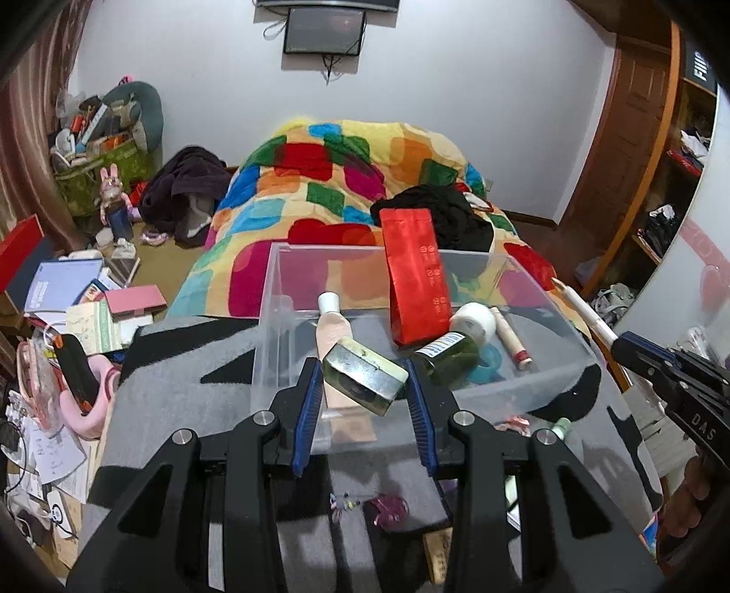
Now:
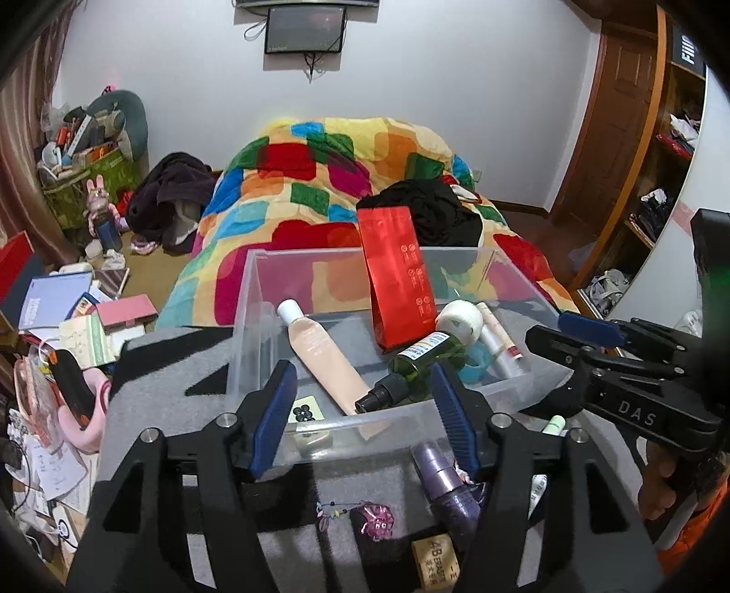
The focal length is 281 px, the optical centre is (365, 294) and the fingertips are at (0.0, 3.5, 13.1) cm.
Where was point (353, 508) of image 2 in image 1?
[367, 500]
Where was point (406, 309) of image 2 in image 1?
[423, 308]
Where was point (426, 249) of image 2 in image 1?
[443, 252]
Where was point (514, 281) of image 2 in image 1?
[526, 288]
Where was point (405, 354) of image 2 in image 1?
[423, 352]
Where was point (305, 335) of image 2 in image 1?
[333, 329]
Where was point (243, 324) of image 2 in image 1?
[267, 315]
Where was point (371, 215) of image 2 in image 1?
[393, 215]
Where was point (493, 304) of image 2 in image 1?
[504, 309]
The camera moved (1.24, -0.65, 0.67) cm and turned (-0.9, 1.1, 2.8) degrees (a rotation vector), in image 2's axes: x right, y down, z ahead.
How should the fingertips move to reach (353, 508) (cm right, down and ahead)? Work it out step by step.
Match in image 1: (367, 500)
Lens distortion: too large to triangulate
Depth by eye ≈ 14.2 cm
Right of the camera ≈ -0.8 cm
Down from the camera ≈ 13.8 cm
From the fingertips = (right, down, depth) - fingertips = (-0.8, 13.8, 14.2) - (0.0, 3.5, 13.1) = (-0.8, 10.3, 1.1) cm
If I closed now, would that point be between the fingertips? no
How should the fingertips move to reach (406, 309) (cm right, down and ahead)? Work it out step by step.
Match in image 1: (423, 308)
Lens distortion: too large to triangulate
Depth by eye ≈ 23.6 cm
Right of the camera = (x - centre x) * depth / focal length = (406 - 365) * 23.6 / 281 = 3.4 cm
Down from the camera = (y - centre y) * depth / focal length = (309 - 294) * 23.6 / 281 = 1.3 cm
From the fingertips = (right, down, depth) - fingertips = (3.4, 1.3, 23.6) - (0.0, 3.5, 13.1) = (3.4, -2.2, 10.5) cm
If I closed now, would that point be between the fingertips? no
